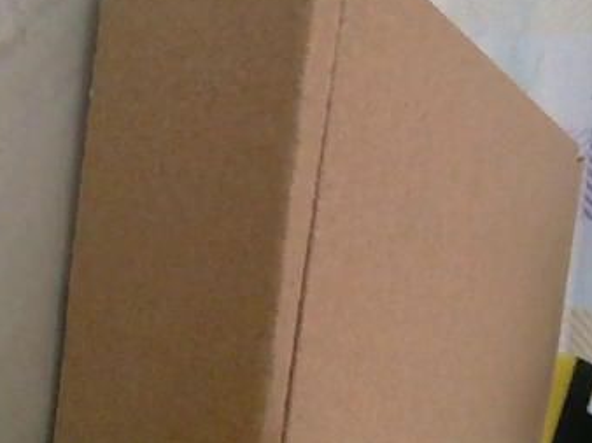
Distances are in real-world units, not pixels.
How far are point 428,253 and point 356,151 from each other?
0.126 feet

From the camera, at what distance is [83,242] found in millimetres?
102

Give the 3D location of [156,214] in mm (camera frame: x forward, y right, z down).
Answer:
(94, -19, -1)

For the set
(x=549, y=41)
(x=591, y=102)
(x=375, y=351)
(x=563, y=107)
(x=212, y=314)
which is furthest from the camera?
(x=591, y=102)

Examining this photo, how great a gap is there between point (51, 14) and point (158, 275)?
4.3 cm

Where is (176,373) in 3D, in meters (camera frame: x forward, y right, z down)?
(0.091, -0.016, 0.020)

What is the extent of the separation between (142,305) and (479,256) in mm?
90

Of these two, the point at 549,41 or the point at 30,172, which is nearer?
the point at 30,172

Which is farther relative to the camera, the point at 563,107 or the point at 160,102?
the point at 563,107

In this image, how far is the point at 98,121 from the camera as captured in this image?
10.1 cm

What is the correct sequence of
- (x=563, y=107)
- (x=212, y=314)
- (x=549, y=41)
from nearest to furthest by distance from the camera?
(x=212, y=314)
(x=549, y=41)
(x=563, y=107)

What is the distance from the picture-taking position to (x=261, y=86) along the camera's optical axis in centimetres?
8.7

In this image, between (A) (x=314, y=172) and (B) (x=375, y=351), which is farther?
(B) (x=375, y=351)

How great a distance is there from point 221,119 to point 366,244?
0.031 metres

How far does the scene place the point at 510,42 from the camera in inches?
13.68

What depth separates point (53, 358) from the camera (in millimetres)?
106

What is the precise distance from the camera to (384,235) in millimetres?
111

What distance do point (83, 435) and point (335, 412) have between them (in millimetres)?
38

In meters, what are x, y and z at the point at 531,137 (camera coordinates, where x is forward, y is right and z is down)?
(0.188, 0.060, -0.022)

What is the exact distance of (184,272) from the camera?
9.1 cm

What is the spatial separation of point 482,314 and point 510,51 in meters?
0.215

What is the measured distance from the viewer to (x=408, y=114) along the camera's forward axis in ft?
0.375

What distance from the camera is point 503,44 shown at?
0.338 m
